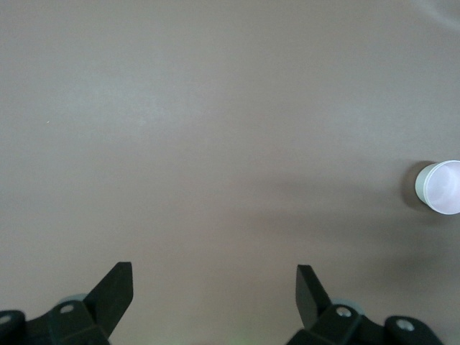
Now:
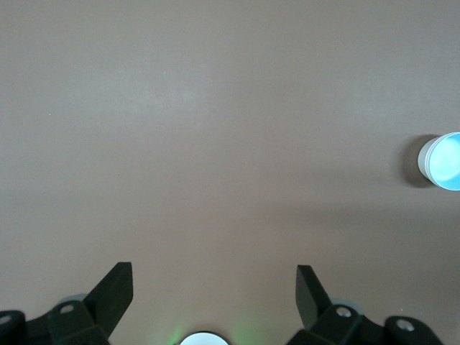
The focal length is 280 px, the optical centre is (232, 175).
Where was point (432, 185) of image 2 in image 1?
[428, 208]
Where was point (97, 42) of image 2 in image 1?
[105, 50]
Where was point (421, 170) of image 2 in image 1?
[418, 194]
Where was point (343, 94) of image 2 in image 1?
[349, 118]
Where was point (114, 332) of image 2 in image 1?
on the gripper
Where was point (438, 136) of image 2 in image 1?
[434, 162]
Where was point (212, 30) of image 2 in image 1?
[225, 48]
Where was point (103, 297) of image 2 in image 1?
on the gripper
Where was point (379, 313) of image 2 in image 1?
hidden
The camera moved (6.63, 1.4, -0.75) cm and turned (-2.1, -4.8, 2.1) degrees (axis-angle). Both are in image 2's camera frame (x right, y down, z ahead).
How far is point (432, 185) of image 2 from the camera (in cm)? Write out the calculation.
In image 1: (428, 208)
Lens distortion: small
Corrected for the turn = (428, 208) rotated by (2.1, 4.8, -2.1) degrees = (465, 191)
Disparity in x = 465 − 432 = 33 px
Pixels from centre = 465 − 232 = 233 px
Depth = (focal length × move right − pixels from centre × move ahead) / disparity = (280 × 6.63 − 233 × (-0.75)) / 33 = (1856.4 − (-174.75)) / 33 = 2031.15 / 33 = 61.6 cm
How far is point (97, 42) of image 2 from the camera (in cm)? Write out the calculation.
In image 1: (105, 50)
Lens distortion: small
Corrected for the turn = (105, 50) rotated by (2.1, 4.8, -2.1) degrees = (126, 46)
Disparity in x = 126 − 97 = 29 px
Pixels from centre = 126 − 232 = -106 px
Depth = (focal length × move right − pixels from centre × move ahead) / disparity = (280 × 6.63 − (-106) × (-0.75)) / 29 = (1856.4 − 79.5) / 29 = 1776.9 / 29 = 61.3 cm
